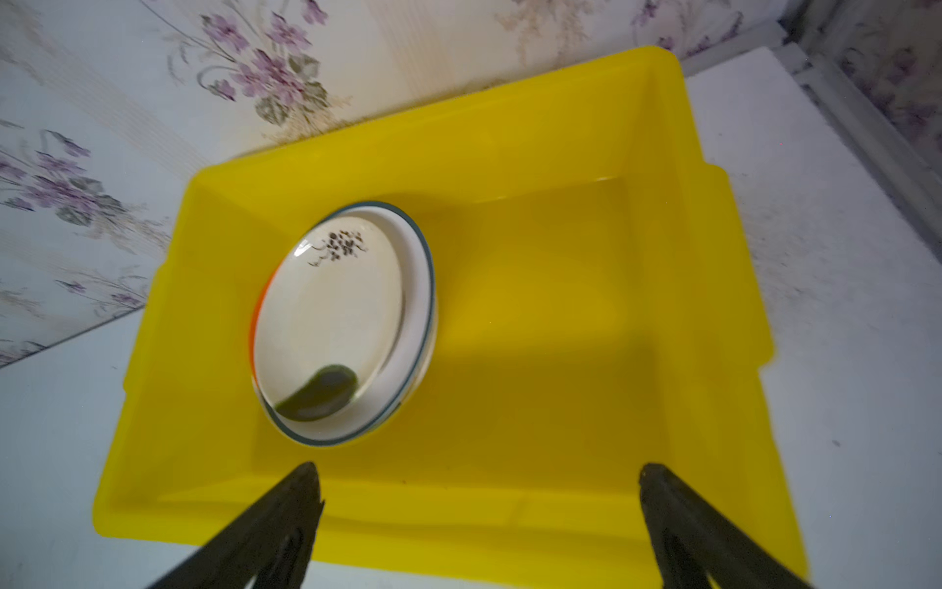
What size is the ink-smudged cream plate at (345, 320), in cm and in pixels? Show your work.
Actual size ≈ 16.9 cm
Edges: (334, 213), (352, 438)
Apparent size = √((352 − 334)² + (438 − 213)²) = 226 px
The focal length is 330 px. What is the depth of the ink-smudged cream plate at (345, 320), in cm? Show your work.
Depth = focal length × actual size ÷ apparent size = 330 × 16.9 ÷ 226 = 24.7 cm
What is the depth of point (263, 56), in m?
0.246
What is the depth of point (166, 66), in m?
0.239
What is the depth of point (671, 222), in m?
0.174
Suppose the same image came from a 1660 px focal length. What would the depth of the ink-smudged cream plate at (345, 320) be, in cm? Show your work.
Depth = focal length × actual size ÷ apparent size = 1660 × 16.9 ÷ 226 = 124.1 cm
